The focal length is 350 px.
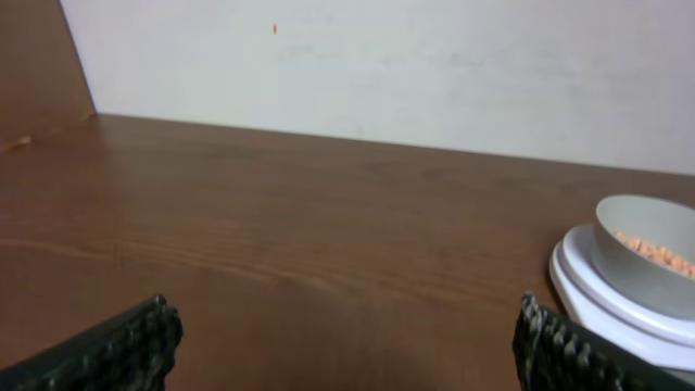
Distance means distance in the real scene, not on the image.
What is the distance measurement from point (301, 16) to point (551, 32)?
0.367 meters

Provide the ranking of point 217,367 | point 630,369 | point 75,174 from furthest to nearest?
1. point 75,174
2. point 217,367
3. point 630,369

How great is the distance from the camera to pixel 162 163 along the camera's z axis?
0.500 metres

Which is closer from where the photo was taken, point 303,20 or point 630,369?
point 630,369

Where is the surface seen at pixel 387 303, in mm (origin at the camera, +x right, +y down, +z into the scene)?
(32, 94, 309)

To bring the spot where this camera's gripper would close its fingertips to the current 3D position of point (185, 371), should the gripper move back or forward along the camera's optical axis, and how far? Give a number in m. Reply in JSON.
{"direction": "forward", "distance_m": 0.150}

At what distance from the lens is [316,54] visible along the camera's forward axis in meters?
0.558

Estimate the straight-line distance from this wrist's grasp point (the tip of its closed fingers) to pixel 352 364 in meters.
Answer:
0.186

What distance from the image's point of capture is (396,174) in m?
0.516

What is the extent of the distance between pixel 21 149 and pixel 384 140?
1.819 feet

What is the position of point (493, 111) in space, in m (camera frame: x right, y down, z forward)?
(0.231, -0.137, 0.571)

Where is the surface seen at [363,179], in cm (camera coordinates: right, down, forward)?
(1.7, -2.2, 49.4)

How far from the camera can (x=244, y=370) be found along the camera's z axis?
0.249 meters

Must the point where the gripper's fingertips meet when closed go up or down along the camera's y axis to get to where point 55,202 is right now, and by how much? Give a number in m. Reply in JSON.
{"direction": "up", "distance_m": 0.026}

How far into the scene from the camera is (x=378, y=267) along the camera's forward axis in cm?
34.7

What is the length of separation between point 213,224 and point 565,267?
1.165 feet

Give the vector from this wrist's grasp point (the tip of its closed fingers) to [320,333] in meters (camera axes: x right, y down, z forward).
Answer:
(-0.023, 0.076, 0.184)

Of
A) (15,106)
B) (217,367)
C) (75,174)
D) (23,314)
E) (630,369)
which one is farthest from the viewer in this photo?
(15,106)

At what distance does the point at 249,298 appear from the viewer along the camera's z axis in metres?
0.305

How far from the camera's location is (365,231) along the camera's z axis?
0.394 m

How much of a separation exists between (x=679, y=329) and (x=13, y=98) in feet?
2.689

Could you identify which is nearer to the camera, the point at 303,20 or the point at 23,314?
the point at 23,314

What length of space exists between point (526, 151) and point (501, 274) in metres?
0.330

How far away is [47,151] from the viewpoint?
51.1 cm

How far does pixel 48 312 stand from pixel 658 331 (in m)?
0.473

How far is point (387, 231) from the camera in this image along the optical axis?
396 millimetres

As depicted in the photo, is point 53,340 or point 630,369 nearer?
point 630,369
